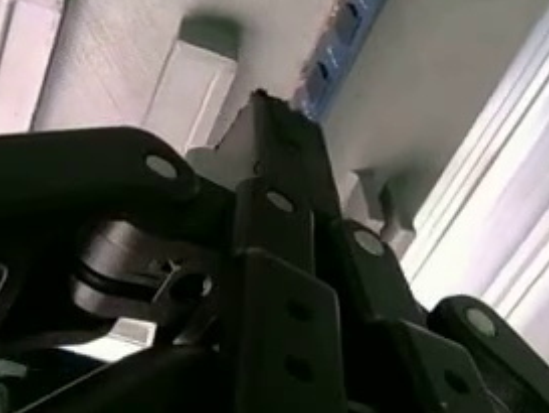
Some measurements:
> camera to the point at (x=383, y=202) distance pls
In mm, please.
244 mm
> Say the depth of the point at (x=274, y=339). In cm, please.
8.9 cm
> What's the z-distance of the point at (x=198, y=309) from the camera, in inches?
4.4 in
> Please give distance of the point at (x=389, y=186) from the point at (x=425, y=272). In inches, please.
1.7 in
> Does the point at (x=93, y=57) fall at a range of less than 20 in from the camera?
yes
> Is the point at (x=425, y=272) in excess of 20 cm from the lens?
yes
